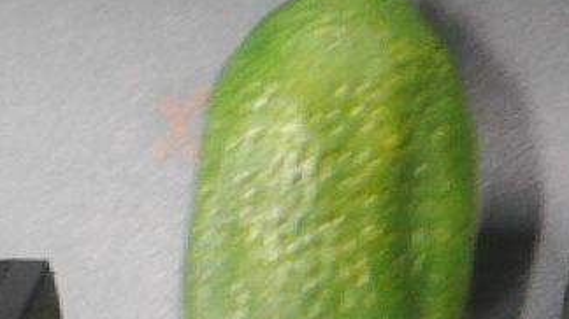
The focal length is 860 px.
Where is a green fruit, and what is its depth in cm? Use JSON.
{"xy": [329, 253], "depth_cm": 12.9}
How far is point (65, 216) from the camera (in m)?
0.184
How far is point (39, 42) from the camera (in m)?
0.193
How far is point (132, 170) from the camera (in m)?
0.182
